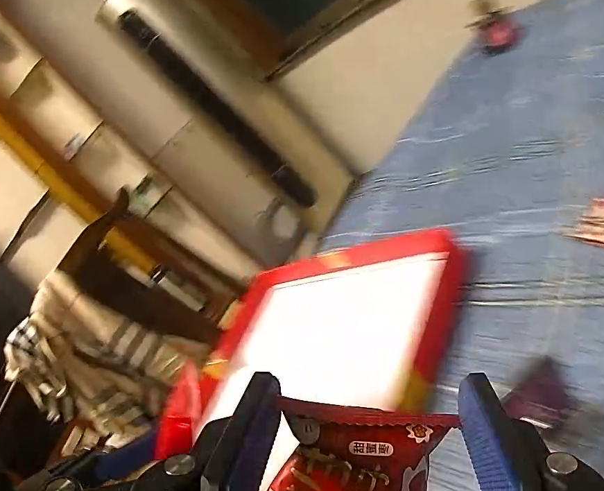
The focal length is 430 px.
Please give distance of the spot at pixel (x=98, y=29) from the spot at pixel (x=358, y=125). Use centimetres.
Roughly 152 centimetres.

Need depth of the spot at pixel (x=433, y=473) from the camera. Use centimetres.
Somewhere near 22 centimetres.

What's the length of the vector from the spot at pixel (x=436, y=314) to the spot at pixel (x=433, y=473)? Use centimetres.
Straight line: 11 centimetres.

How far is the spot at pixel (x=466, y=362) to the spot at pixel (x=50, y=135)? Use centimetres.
Somewhere around 220 centimetres.

